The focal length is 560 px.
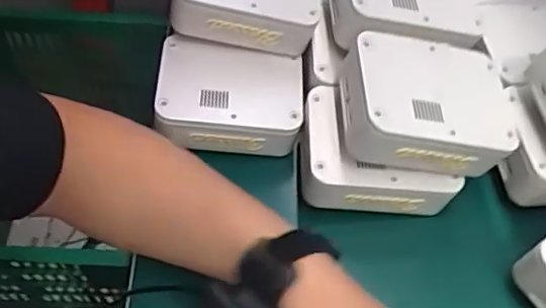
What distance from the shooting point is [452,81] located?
0.466m

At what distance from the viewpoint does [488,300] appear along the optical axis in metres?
0.457

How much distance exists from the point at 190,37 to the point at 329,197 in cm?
19.0

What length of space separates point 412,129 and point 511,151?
84mm

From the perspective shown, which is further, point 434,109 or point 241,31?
point 241,31

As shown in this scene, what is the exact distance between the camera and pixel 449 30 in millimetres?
482

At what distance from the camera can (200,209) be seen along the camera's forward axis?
1.279 ft

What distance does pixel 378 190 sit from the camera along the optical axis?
1.478 feet

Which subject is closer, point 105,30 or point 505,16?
point 505,16

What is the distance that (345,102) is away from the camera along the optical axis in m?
0.450

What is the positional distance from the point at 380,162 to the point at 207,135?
0.495ft

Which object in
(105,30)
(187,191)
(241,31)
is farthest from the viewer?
(105,30)

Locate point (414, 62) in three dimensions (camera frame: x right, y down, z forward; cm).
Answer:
(11.5, -7.5, 45.9)

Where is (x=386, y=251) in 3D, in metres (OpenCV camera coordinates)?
(0.095, 0.082, 0.471)

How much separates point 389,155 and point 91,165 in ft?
0.718

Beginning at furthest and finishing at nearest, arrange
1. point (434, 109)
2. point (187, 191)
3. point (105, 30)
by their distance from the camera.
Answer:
point (105, 30) > point (434, 109) > point (187, 191)

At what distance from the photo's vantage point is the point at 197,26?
0.487m

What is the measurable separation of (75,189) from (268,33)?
0.209m

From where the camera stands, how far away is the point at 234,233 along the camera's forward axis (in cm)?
38.8

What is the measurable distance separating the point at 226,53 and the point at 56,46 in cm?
65.1

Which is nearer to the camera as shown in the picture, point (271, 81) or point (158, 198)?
point (158, 198)

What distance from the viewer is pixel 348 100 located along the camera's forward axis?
0.445 metres

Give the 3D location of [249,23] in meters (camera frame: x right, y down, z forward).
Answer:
(-0.020, -0.112, 0.486)
